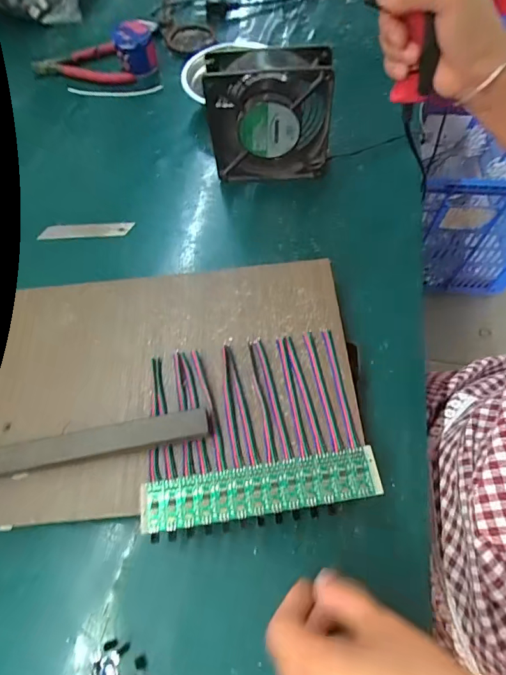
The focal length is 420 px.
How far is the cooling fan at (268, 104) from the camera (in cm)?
42.8
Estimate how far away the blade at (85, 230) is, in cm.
45.1
